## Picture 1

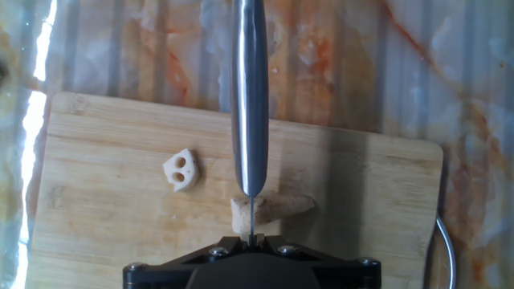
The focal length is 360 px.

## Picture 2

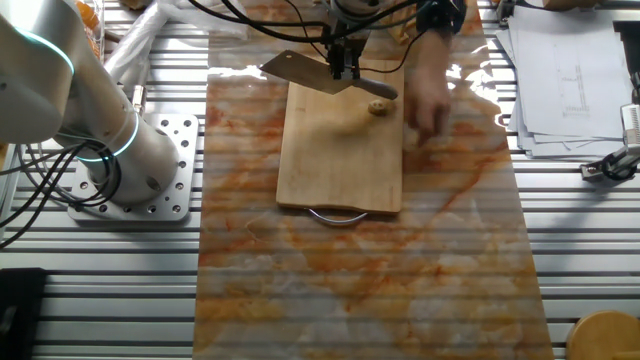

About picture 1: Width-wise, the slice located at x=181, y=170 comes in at 2.7 centimetres.
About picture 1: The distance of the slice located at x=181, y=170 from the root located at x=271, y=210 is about 8.1 centimetres.
